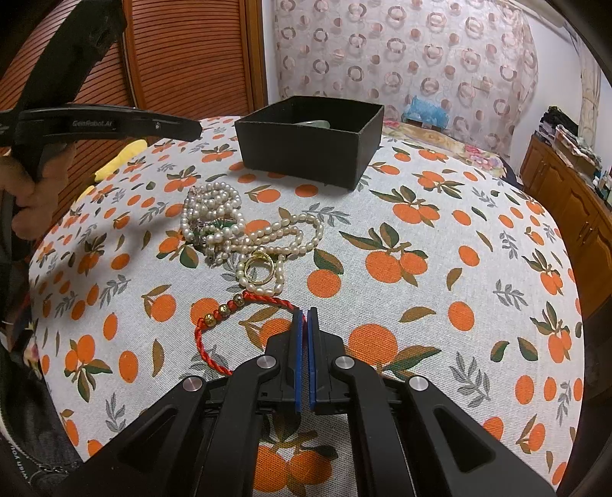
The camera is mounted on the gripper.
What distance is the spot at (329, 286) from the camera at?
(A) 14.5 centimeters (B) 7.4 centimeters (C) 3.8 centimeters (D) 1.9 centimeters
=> (A)
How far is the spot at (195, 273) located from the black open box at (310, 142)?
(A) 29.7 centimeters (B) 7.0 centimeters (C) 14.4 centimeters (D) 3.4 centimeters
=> (C)
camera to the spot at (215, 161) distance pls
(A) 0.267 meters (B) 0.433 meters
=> (A)
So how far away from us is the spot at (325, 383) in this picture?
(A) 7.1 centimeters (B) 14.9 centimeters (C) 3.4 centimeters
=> (A)
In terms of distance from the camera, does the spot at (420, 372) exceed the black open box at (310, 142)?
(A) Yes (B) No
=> (B)
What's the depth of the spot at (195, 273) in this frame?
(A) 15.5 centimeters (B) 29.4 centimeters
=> (A)
